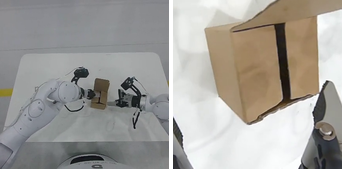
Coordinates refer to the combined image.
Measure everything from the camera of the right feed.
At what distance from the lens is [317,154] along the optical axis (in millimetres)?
84

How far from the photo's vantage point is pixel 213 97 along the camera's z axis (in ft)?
0.744

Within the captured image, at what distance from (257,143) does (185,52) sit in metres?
0.168

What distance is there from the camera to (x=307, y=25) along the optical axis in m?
0.160

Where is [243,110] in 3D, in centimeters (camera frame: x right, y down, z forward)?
(-1.1, 2.2, 15.6)

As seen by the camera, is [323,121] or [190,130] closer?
[323,121]

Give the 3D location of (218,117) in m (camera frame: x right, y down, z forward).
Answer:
(-0.050, 0.042, 0.238)

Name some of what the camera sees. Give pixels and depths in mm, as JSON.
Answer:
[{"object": "carton", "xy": [264, 65], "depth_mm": 152}]

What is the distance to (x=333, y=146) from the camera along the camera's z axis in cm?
8.6

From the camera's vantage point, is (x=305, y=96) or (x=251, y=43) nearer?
(x=251, y=43)

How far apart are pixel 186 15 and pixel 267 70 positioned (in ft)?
0.337

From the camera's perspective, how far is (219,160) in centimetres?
25.8

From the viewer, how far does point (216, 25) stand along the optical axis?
0.203 meters

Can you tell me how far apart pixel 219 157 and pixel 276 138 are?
0.095 meters

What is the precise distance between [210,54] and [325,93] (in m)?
0.137

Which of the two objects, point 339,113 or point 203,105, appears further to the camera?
point 203,105

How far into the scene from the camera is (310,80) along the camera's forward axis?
17.8 centimetres

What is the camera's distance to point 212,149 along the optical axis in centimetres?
24.8
